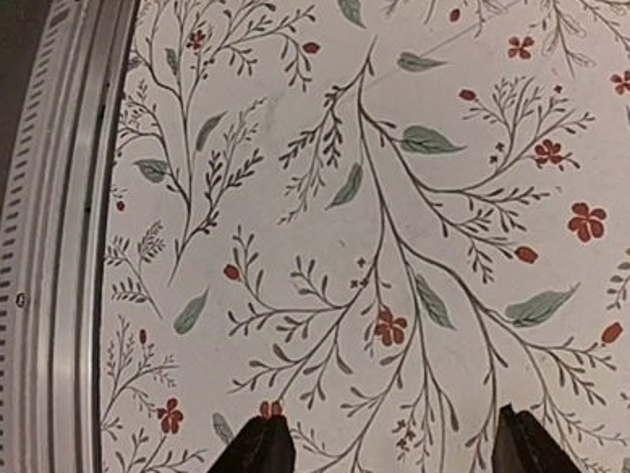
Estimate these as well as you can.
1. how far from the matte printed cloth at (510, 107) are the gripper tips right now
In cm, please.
about 18.6cm
